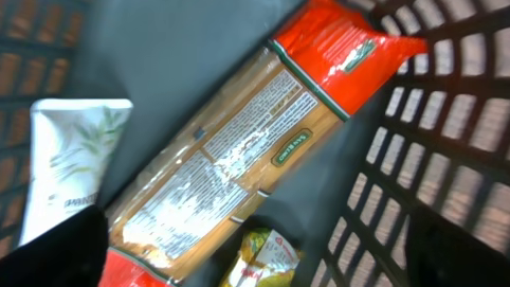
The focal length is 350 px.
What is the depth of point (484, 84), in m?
0.16
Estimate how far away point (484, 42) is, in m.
0.16
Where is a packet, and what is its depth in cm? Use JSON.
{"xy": [307, 81], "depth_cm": 21.7}
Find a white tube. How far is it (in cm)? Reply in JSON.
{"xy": [76, 124], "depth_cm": 22.8}
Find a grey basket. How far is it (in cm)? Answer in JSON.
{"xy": [72, 4], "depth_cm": 23.5}
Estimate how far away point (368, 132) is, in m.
0.26
